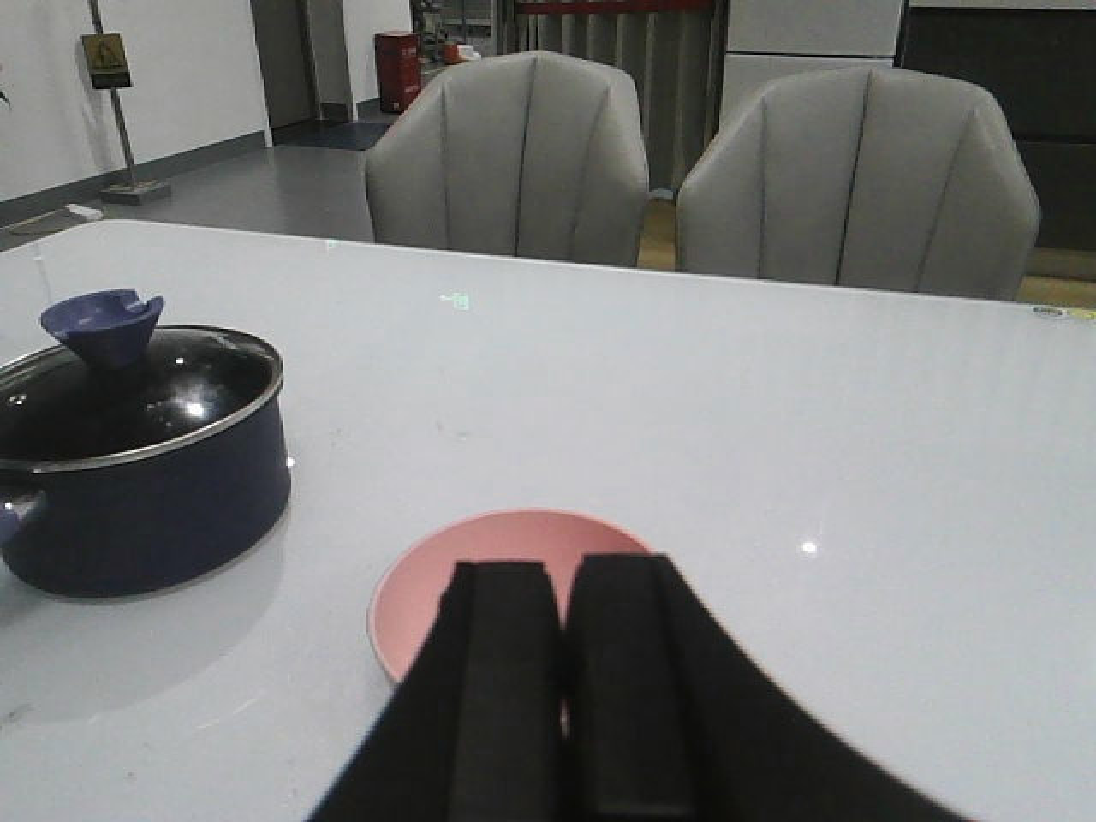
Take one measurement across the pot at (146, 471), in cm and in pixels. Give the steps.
Actual size ≈ 15.7 cm
Edge pixels: (144, 302), (144, 591)
Size in the image = 591 − 302 = 289 px
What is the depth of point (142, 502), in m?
0.421
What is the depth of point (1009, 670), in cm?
40.6
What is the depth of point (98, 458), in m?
0.408
